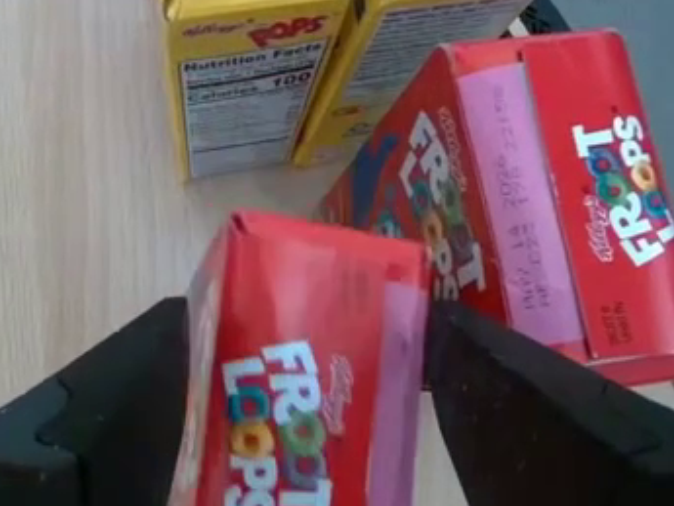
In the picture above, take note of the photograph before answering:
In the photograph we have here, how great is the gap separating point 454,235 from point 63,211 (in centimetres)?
15.1

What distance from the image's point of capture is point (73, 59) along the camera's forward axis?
23.2cm

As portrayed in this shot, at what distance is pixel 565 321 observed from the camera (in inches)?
4.71

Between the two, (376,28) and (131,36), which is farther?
(131,36)

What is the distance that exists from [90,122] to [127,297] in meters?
0.069

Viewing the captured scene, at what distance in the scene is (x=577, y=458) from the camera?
73mm

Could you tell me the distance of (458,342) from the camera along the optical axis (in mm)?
100

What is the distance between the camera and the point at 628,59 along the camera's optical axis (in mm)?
134

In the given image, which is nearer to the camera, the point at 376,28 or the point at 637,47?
the point at 376,28

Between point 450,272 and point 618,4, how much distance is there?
1639 mm

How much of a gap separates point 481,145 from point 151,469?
8.3cm

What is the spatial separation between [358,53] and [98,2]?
0.460ft

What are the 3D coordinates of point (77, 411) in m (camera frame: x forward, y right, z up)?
(0.064, -0.027, -0.017)

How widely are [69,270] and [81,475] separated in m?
0.176

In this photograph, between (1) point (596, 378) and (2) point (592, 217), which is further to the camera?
(2) point (592, 217)

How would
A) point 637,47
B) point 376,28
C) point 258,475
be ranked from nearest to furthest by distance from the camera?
1. point 258,475
2. point 376,28
3. point 637,47

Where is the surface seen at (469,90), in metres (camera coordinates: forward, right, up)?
(0.127, 0.025, 0.032)

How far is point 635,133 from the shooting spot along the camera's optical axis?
0.129 m

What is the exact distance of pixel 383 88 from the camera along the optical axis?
0.181 m

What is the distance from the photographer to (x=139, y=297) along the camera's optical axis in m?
0.222

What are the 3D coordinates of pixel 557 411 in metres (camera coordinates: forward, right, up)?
(0.075, 0.024, -0.018)

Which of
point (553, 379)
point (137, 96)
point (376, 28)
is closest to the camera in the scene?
point (553, 379)

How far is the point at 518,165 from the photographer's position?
124 mm
